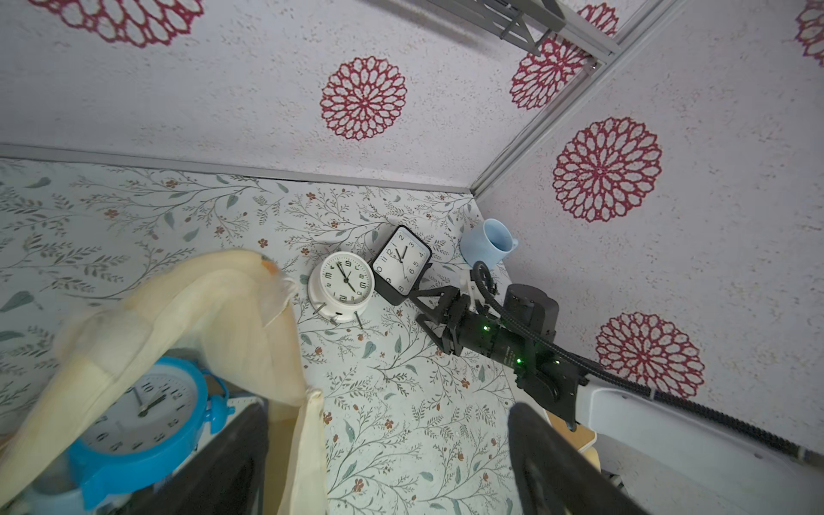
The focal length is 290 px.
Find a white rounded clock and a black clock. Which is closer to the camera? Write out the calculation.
White rounded clock: at (341, 280), depth ~ 49.5 cm
Black clock: at (399, 265), depth ~ 56.9 cm
Comparison: 49.5 < 56.9
Closer: white rounded clock
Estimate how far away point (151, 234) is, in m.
0.435
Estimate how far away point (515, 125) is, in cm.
72.0
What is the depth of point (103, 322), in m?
0.182
